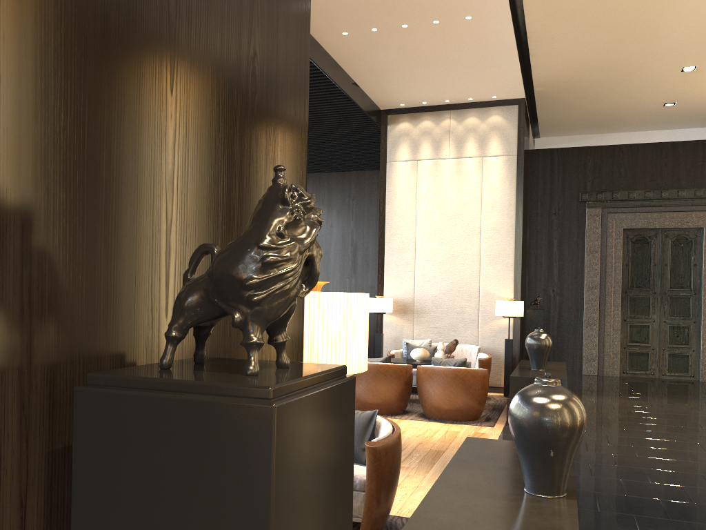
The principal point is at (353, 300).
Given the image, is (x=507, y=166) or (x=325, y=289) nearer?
(x=507, y=166)

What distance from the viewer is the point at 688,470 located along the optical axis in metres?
4.81

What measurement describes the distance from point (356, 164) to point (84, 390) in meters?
11.7

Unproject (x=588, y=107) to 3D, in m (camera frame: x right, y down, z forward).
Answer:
(3.70, -3.05, 9.60)

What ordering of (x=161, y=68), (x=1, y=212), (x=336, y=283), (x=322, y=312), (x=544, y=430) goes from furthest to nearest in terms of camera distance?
(x=336, y=283) → (x=544, y=430) → (x=322, y=312) → (x=161, y=68) → (x=1, y=212)

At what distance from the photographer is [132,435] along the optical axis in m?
0.63

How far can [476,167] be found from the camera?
884 centimetres

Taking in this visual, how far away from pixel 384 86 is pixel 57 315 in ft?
26.7

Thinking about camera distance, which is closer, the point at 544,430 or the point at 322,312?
the point at 322,312

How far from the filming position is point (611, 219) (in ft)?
36.2

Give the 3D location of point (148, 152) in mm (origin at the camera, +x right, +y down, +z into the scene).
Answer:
(-282, -204, 842)

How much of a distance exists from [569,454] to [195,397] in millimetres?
2142

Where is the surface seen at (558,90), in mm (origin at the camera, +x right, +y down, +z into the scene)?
(2975, -3060, 8853)

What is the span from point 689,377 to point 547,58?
6375mm

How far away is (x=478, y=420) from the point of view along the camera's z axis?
6.66m

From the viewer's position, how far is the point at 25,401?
657mm

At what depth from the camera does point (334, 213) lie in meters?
12.8

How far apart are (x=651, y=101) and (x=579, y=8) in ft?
11.8

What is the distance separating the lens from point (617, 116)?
10030 mm

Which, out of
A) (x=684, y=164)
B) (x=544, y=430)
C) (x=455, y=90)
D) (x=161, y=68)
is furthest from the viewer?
(x=684, y=164)

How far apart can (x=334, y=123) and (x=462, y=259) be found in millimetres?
2826

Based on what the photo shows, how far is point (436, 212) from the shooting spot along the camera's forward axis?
9027 millimetres

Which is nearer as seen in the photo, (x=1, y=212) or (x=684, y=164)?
(x=1, y=212)
